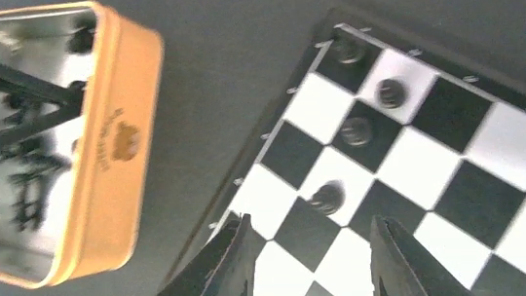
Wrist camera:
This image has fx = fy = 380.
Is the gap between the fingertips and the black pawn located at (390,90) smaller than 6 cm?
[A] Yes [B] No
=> [B] No
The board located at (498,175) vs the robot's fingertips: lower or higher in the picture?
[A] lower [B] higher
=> [B] higher
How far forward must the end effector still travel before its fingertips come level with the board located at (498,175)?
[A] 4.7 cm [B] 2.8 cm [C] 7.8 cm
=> [C] 7.8 cm
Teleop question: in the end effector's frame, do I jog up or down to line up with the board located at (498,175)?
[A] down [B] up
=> [A] down
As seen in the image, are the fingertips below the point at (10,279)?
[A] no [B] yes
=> [A] no
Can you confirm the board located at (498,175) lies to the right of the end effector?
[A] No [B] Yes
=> [B] Yes
